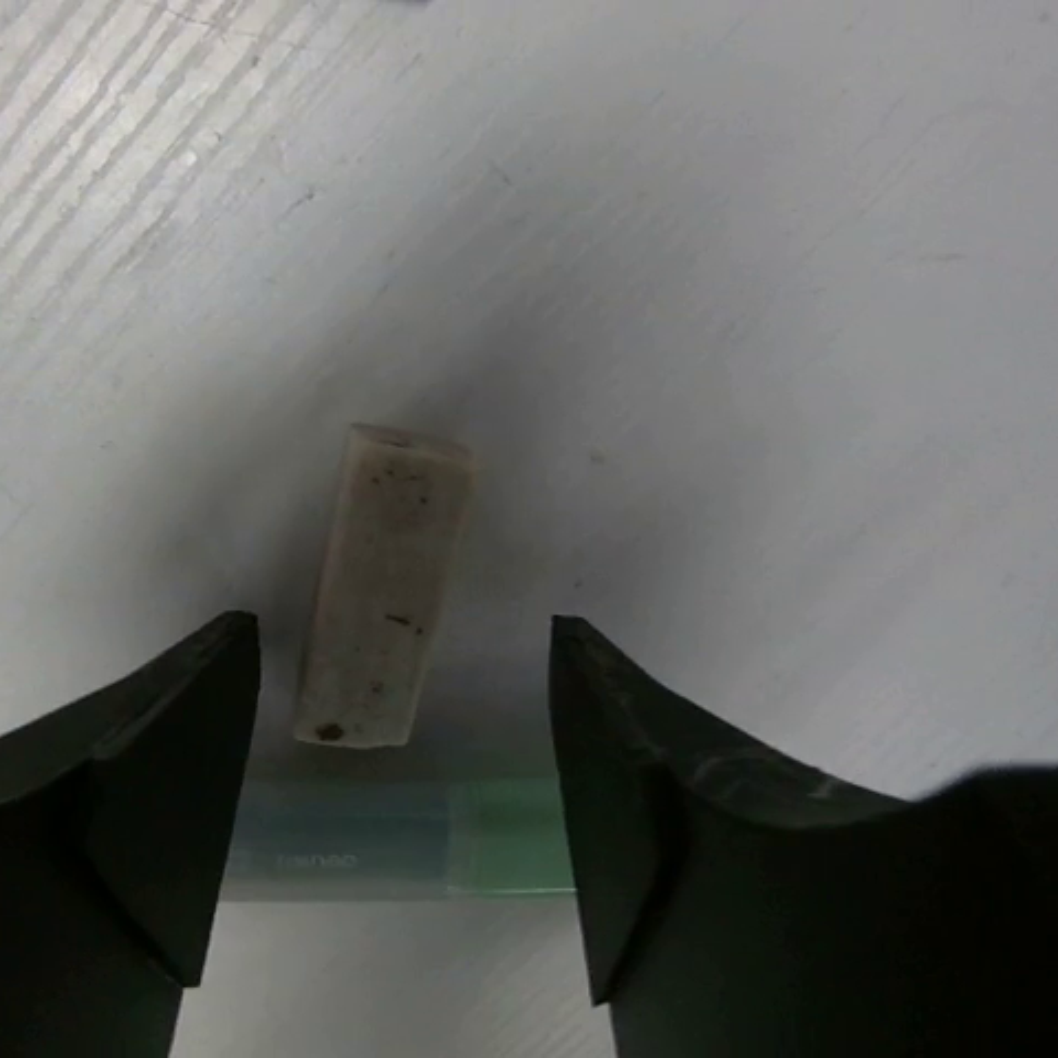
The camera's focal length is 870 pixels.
Relative to the camera, the small white eraser @ (382, 578) sits at a depth of 14.0 cm.
Edge to edge, the small white eraser @ (382, 578) spans 2.0 cm.
Lengthwise, the small white eraser @ (382, 578) comes in at around 5.5 cm.
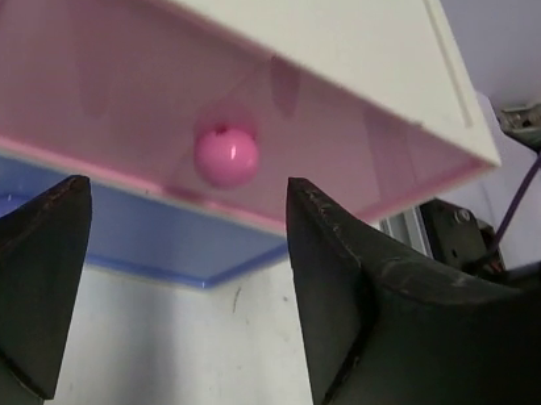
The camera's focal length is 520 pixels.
Relative to the camera, the drawer @ (96, 59) sits at a depth of 12.6 cm.
Edge to edge, the pink knob @ (227, 154) spans 2.0 cm.
